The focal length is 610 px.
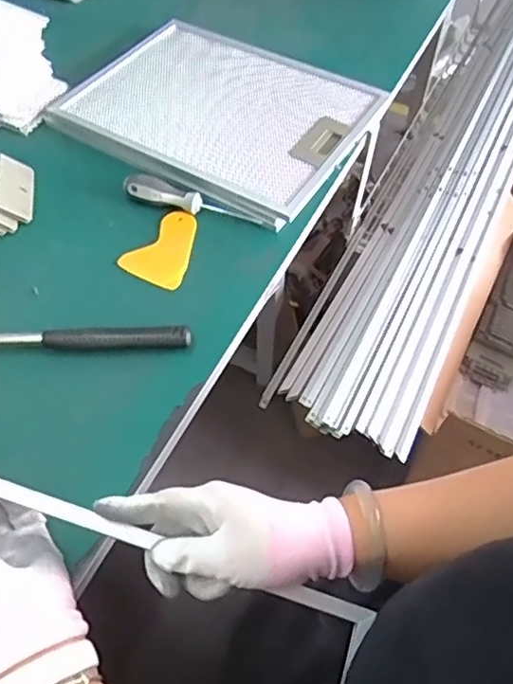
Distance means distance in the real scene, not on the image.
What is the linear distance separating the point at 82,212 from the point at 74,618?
431mm

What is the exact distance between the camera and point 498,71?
1251mm

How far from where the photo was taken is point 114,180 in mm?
699

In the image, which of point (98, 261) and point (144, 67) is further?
point (144, 67)

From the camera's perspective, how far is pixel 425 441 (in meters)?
0.90

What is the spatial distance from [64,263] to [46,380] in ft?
0.46

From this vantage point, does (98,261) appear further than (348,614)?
Yes

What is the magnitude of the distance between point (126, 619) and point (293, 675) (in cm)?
14.3

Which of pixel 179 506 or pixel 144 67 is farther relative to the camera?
pixel 144 67

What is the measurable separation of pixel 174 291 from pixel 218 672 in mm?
342

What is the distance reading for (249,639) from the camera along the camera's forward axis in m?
0.51

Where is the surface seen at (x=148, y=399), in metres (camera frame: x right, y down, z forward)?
(-0.098, 0.052, 0.552)

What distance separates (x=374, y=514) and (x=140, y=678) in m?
0.22

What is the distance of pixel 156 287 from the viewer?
0.61 m

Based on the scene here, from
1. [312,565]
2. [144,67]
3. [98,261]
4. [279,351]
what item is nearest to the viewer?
[312,565]

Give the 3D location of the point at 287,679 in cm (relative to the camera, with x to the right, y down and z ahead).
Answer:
(2.5, 27.4, 49.4)

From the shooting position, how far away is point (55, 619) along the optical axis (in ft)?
1.25

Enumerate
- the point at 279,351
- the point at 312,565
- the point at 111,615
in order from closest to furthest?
the point at 312,565 → the point at 111,615 → the point at 279,351

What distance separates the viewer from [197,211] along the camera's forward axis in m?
0.67

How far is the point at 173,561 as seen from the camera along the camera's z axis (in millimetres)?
414

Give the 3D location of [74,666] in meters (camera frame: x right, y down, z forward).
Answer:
(-0.111, 0.197, 0.370)

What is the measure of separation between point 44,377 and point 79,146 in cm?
32.4

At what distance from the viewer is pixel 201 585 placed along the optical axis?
0.42 m
